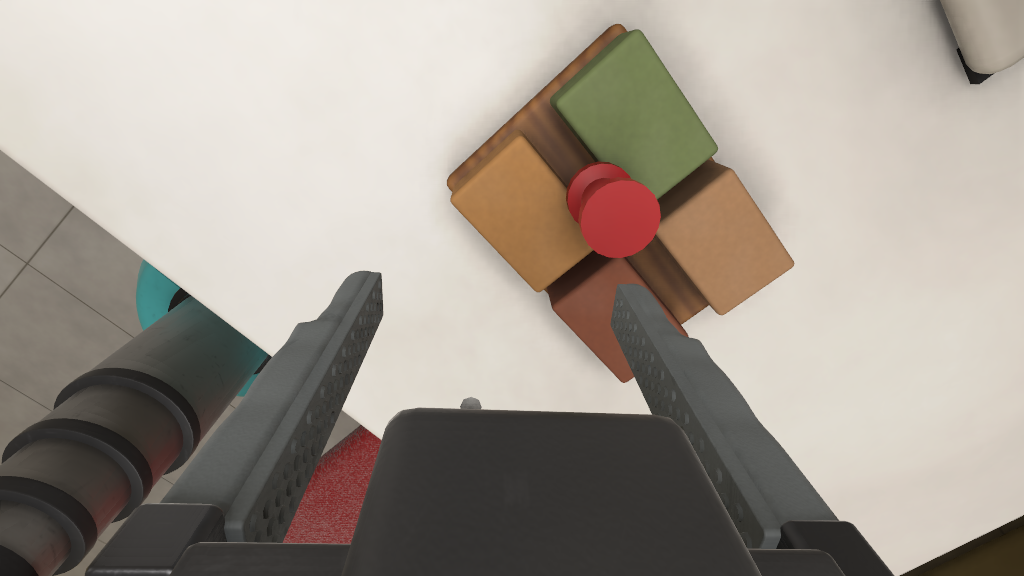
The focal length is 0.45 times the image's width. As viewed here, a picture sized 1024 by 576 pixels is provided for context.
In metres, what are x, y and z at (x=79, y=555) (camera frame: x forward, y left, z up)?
(0.465, 0.421, -0.260)

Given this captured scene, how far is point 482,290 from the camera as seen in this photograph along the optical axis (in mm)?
403

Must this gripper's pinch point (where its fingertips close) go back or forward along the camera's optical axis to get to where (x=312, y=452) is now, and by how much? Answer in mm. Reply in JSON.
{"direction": "back", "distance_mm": 68}

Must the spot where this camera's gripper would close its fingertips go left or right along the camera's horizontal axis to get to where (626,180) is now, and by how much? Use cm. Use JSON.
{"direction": "right", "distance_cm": 6.5}

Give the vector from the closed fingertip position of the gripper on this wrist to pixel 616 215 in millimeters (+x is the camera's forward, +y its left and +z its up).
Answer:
(92, -61, 43)

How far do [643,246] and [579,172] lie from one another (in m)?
0.068

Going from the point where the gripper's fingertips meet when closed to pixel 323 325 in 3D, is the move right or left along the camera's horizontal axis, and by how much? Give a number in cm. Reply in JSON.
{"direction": "left", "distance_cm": 4.5}

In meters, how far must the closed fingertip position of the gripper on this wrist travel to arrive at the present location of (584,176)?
0.158

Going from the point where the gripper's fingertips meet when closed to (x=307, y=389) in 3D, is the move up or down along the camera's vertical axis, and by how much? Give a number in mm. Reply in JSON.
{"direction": "down", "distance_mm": 18}

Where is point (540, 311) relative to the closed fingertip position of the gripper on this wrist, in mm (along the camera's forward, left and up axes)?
(245, -29, -16)

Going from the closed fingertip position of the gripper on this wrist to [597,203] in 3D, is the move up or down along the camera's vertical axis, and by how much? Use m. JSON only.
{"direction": "up", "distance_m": 0.049}

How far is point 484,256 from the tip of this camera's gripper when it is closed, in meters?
0.225

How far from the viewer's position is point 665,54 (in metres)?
0.334

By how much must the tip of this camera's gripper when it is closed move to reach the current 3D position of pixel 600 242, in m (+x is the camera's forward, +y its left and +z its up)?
(0.098, -0.054, 0.029)

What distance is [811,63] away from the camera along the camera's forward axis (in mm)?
340

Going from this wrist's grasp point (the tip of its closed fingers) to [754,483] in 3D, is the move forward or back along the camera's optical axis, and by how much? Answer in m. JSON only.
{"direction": "back", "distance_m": 0.082}

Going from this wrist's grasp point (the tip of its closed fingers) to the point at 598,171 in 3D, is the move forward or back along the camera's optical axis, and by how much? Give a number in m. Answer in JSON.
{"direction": "forward", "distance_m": 0.129}

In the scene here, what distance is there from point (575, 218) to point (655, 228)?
62 mm

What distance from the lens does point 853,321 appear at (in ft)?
1.411

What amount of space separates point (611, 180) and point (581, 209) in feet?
0.072
